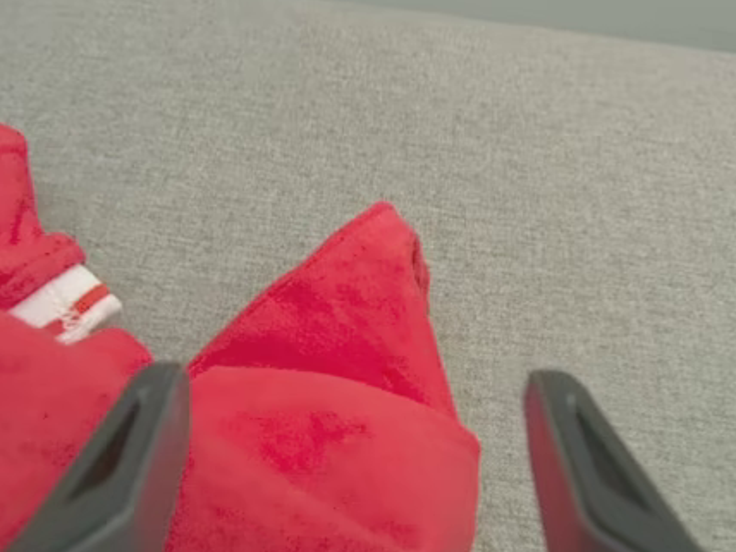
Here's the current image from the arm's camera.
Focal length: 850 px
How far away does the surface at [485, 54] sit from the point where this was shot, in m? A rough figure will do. 0.36
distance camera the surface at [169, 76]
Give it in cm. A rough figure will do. 30
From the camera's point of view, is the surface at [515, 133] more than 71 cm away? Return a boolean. False
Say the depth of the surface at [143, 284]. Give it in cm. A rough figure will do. 23
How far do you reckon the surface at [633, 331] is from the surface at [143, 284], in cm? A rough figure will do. 14
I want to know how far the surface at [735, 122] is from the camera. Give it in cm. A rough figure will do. 33
